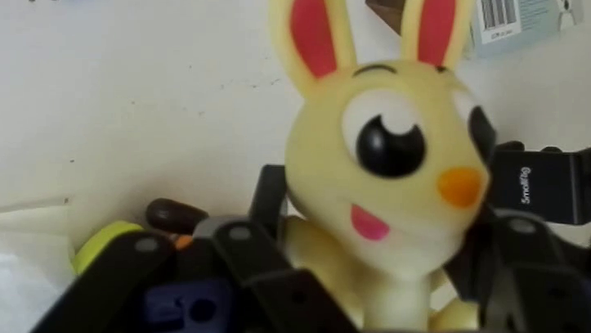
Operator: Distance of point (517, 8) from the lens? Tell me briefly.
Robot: About 0.459 metres from the camera.
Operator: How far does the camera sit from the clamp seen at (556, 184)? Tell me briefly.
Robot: Around 0.440 metres.
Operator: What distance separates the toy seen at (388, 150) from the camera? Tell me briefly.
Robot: 0.134 metres.
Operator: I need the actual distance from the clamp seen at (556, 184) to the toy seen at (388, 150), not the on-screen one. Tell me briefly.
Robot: Roughly 0.347 metres in a straight line.
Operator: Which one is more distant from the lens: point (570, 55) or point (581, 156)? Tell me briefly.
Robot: Point (570, 55), by depth.
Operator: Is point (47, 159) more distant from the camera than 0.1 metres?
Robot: yep
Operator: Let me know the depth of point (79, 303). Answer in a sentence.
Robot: The depth is 0.102 metres.
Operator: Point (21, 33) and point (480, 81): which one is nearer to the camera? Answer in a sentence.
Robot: The closer one is point (21, 33).
